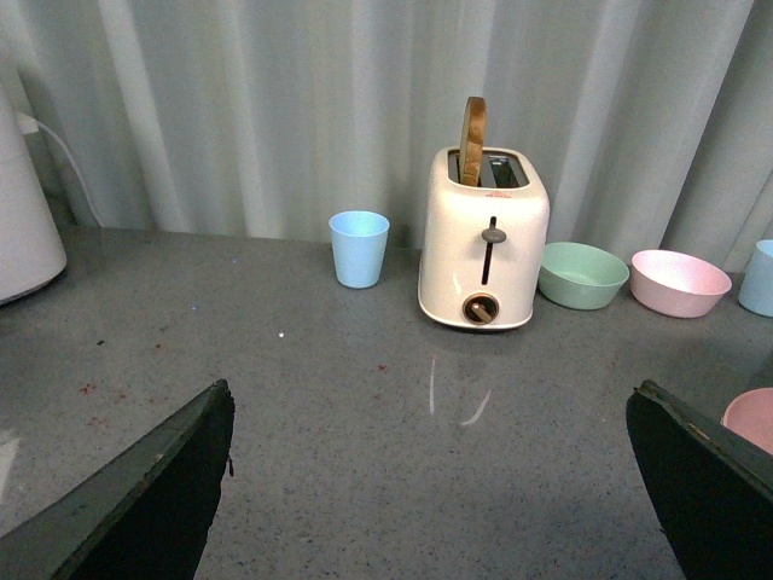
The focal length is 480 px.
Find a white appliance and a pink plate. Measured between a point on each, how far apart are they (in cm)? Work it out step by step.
White appliance: pixel (487, 230), depth ~ 47.5 cm
Pink plate: pixel (747, 417), depth ~ 43.3 cm
Offset across the image ~ 28.8 cm
Depth offset = 47.5 - 43.3 = 4.2 cm
Straight-line distance = sqrt(offset across the image**2 + depth offset**2) = sqrt(28.8**2 + 4.2**2) = 29.1 cm
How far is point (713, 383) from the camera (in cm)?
50.9
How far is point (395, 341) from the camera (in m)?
0.55
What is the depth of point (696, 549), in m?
0.08
